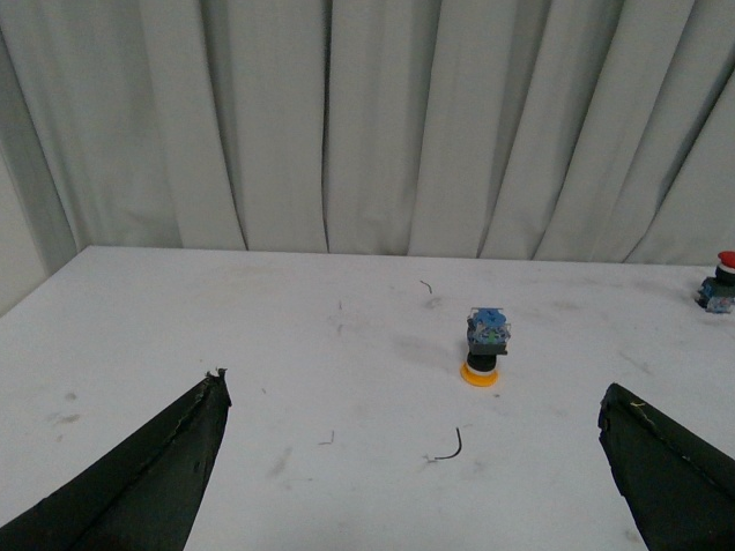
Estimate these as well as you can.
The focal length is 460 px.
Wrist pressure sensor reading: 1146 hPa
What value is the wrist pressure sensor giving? The wrist pressure sensor reads 1146 hPa.
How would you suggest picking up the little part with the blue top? Close the fingers gently around its sides and lift it straight up.
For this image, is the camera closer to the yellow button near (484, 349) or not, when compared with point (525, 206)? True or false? true
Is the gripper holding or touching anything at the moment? No, its fingers are open and there is nothing between their tips.
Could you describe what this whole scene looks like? A scuffed white tabletop stands in front of pale grey curtains, with two small button-like parts and a few dark bits of wire or string on it. One part has a yellow-orange rim at its base, and the other, at the right edge, has a red top. Two dark gripper fingers reach in from the lower corners.
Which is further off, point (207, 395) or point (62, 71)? point (62, 71)
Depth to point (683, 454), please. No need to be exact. 77 mm
